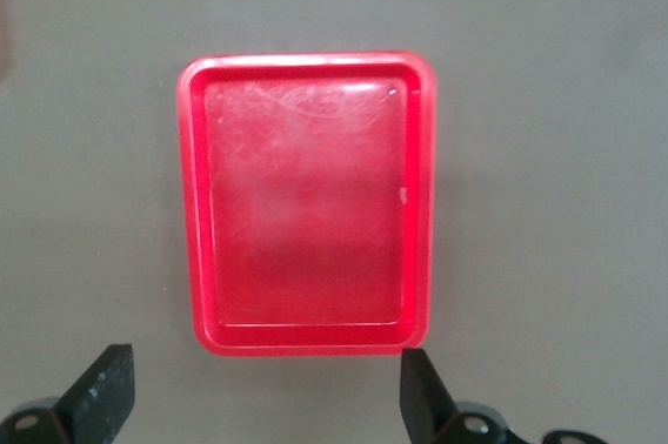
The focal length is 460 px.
(1) Can you estimate how wide the plain red tray near (x=307, y=149) actually is (millimetres)? No need to be exact.
Solution: ~267 millimeters
